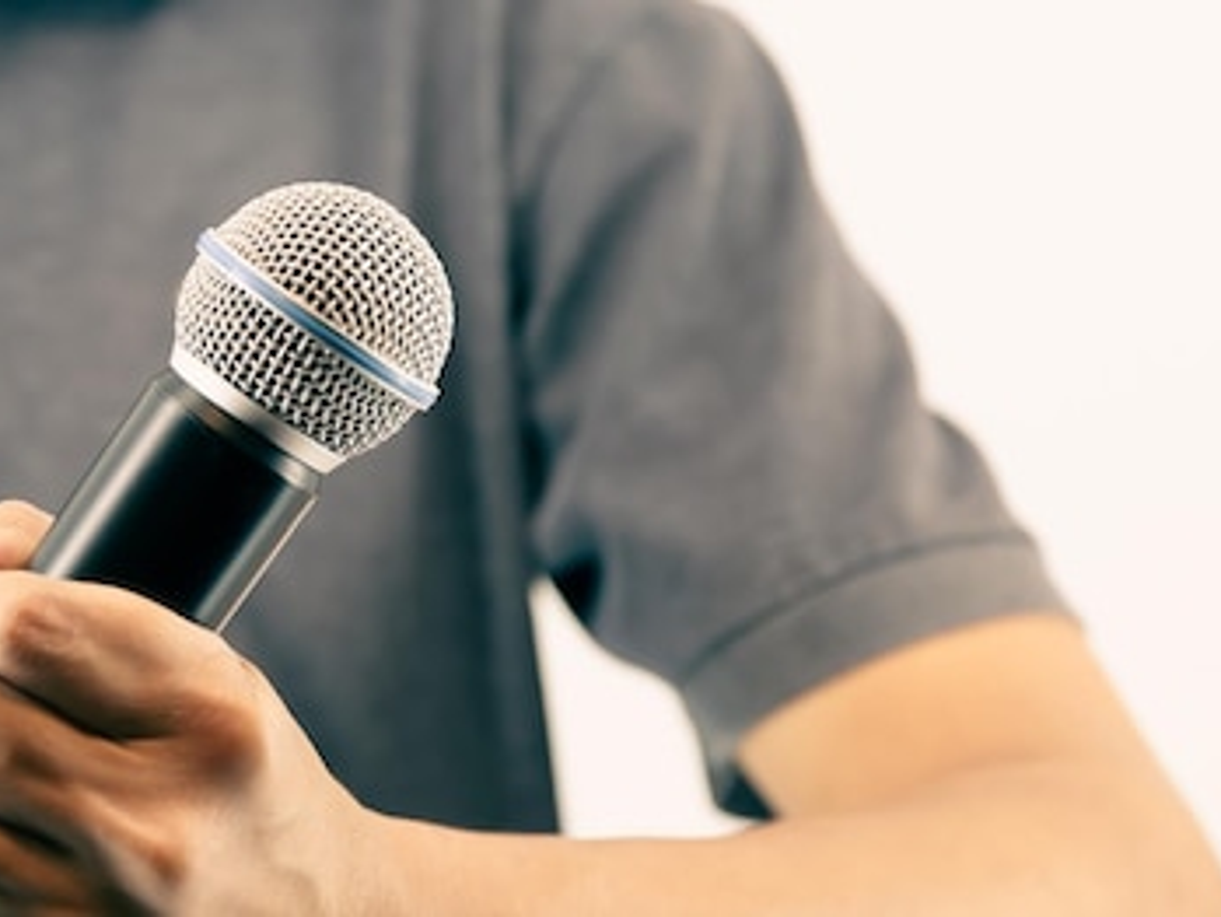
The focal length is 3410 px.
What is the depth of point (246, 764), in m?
0.647
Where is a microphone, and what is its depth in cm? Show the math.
Position in the image: (260, 397)
Edges: (120, 586), (397, 211)
Size in the image = √((397 − 120)² + (586 − 211)²) = 466 px
True size ≈ 8.8 cm
Distance = focal length × true size / size in the image = 3410 × 8.8 / 466 = 64.4 cm
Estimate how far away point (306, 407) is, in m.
0.640
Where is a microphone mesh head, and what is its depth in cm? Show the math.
Position in the image: (341, 292)
Edges: (215, 232), (432, 383)
Size in the image = √((432 − 215)² + (383 − 232)²) = 264 px
True size ≈ 5.1 cm
Distance = focal length × true size / size in the image = 3410 × 5.1 / 264 = 65.9 cm
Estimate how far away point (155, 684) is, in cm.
62.7
